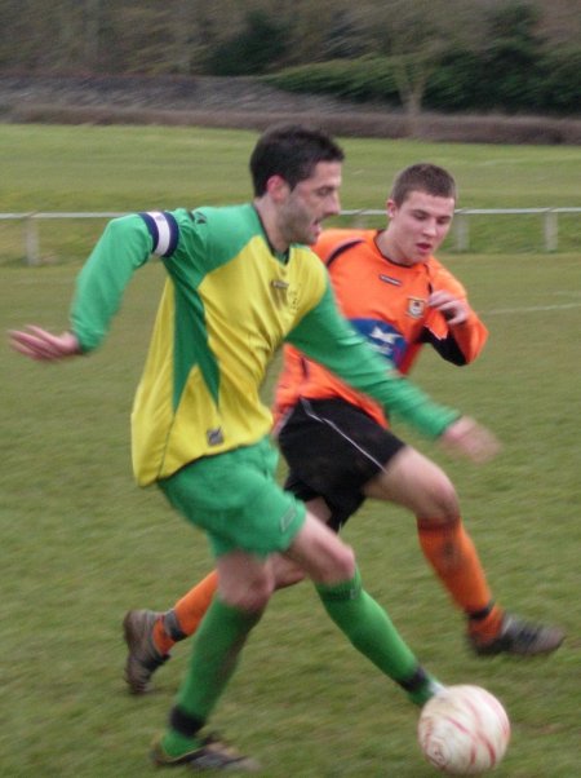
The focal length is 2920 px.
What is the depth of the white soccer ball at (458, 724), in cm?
766.0
